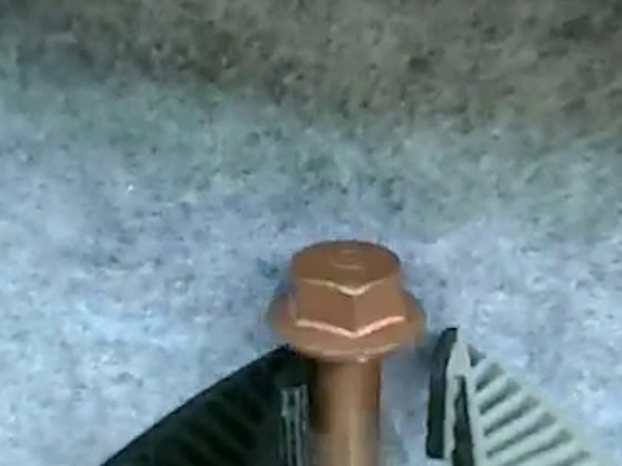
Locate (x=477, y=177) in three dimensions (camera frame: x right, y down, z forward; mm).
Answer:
(22, -7, 114)

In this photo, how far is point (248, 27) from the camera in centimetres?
10.9

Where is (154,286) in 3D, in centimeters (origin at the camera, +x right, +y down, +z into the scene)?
(-2.2, 0.7, 12.1)

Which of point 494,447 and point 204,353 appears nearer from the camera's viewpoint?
point 494,447

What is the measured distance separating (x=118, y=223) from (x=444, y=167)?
4.4cm

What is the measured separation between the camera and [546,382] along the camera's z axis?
124 mm

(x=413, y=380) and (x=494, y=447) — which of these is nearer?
(x=494, y=447)

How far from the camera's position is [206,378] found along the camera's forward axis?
12.5 cm

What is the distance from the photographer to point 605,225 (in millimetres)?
116

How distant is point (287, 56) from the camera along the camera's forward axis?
11.0 centimetres

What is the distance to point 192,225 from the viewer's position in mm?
118

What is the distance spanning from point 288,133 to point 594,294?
48 millimetres

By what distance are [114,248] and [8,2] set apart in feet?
0.111

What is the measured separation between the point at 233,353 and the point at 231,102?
1.41 inches

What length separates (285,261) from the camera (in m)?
0.119

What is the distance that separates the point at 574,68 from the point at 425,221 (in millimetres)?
28

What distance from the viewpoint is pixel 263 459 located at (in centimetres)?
10.8

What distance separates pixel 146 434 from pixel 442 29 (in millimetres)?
62

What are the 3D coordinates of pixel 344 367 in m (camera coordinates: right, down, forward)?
(0.004, 0.018, 0.113)

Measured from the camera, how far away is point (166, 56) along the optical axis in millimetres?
110
